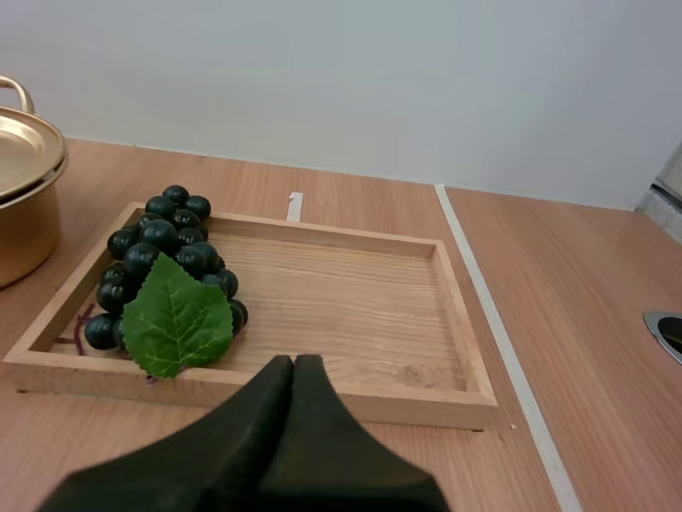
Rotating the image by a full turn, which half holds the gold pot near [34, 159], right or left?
left
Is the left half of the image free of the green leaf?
no
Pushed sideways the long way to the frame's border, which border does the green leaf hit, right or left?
right
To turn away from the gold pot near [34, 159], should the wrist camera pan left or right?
right
